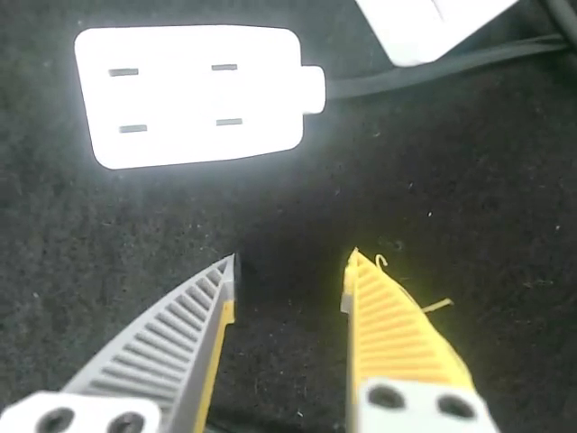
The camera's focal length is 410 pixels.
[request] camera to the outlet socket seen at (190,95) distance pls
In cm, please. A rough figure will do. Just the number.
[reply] 9
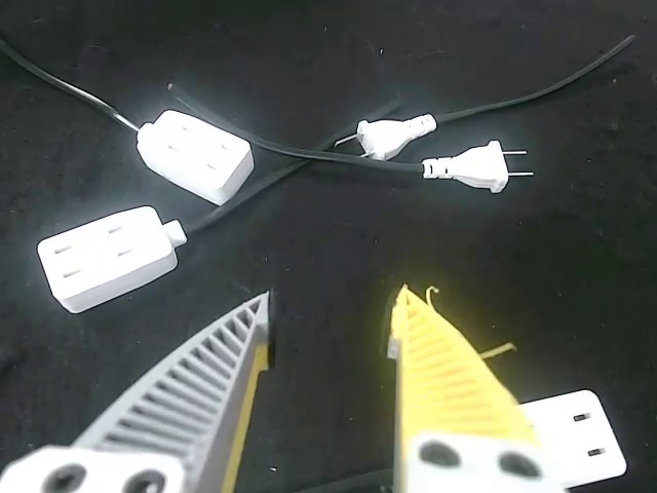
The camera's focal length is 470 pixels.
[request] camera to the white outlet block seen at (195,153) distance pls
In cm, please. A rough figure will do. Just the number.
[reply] 21
